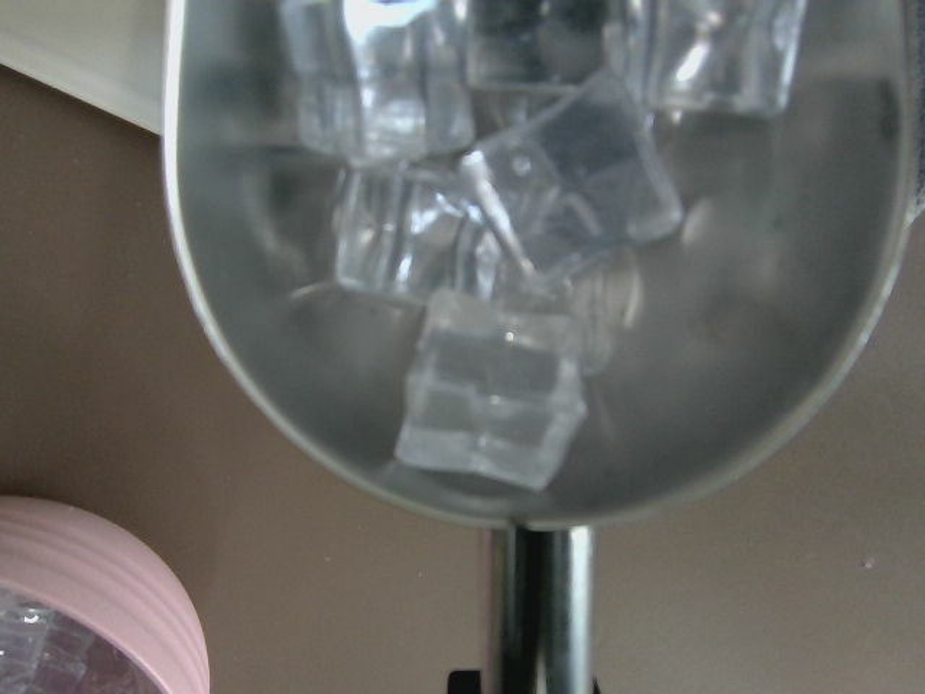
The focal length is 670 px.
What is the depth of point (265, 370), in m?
0.123
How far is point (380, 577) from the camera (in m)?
0.360
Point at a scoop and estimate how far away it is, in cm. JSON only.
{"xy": [756, 307], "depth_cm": 13.2}
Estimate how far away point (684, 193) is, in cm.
13.9
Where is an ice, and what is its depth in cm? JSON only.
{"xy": [380, 65], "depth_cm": 13.9}
